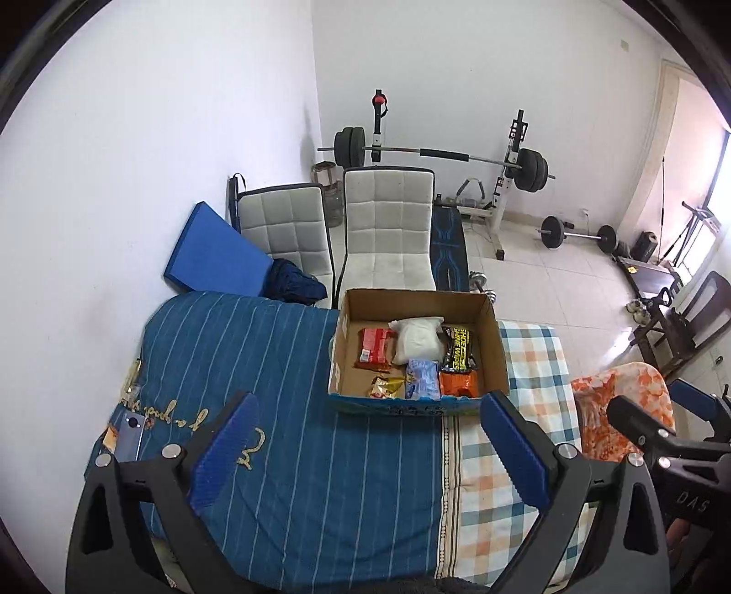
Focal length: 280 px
Question: What's the depth of the white pouch at x=417, y=339 in this frame? Roughly is fine. Tell me briefly.
Answer: It's about 23 in away.

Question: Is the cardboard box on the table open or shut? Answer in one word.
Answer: Open

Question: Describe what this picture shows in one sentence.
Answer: Robot arms with blue-padded grippers reach over a table covered in blue striped and checked cloths, where a box holds several colourful packets, with chairs and weightlifting equipment in the room behind.

Question: At what distance from the camera does the cardboard box at x=495, y=347 appear? Roughly is fine. Tell me briefly.
Answer: About 21 in from the camera.

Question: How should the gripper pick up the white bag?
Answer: Grip it gently around its middle and lift it straight up, since it looks soft and could be squashed or torn.

